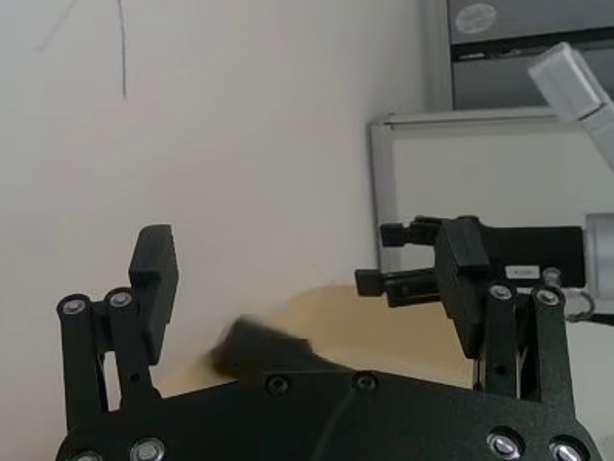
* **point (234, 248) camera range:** 62.2 centimeters
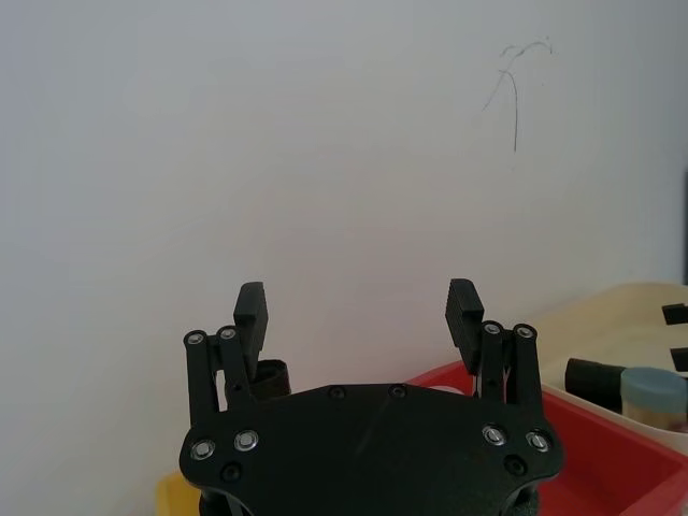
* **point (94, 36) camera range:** 32.9 centimeters
